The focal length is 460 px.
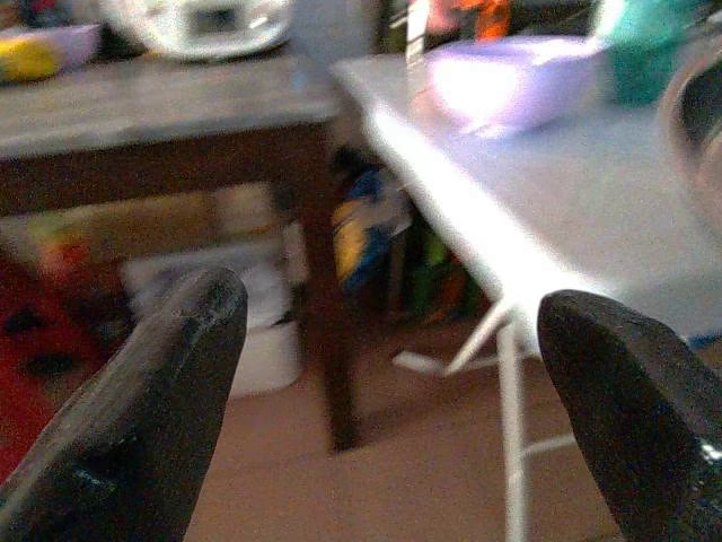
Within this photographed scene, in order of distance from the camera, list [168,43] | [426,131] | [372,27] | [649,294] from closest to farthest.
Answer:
[649,294] < [426,131] < [168,43] < [372,27]

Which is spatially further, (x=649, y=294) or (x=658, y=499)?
(x=649, y=294)

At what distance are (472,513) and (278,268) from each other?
633 millimetres

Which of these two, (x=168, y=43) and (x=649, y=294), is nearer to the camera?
(x=649, y=294)

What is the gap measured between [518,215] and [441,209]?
0.349 ft

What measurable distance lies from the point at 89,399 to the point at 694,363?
89 millimetres

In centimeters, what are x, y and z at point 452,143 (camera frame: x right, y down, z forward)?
(7.7, -10.9, 39.7)

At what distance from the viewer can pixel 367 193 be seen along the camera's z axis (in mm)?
966

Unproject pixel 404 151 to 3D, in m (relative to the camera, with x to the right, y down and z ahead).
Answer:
(0.040, -0.120, 0.466)

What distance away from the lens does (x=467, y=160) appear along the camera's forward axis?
14.33 inches

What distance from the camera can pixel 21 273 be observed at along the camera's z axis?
86.0 cm

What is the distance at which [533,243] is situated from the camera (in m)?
0.26

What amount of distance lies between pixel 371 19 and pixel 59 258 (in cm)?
91.9

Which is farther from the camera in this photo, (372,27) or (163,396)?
(372,27)

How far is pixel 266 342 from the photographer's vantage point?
985 mm

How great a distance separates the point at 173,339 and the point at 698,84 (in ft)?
0.90

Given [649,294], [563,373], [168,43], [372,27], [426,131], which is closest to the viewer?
[563,373]

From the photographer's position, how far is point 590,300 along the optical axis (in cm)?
9.1

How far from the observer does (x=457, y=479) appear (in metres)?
0.88

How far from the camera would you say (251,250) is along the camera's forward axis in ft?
3.54

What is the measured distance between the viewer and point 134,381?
63 mm

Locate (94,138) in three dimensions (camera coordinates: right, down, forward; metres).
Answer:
(-0.296, -0.143, 0.495)
